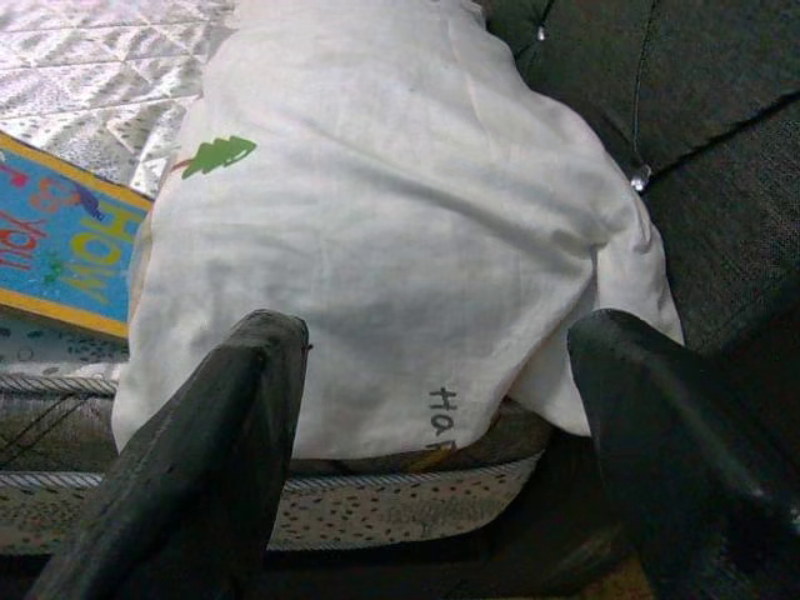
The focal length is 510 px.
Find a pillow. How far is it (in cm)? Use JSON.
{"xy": [373, 184], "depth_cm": 28.3}
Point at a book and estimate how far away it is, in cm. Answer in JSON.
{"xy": [70, 221], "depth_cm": 36.7}
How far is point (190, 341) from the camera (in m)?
0.288
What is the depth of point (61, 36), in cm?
61.7
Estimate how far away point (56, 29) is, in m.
0.628
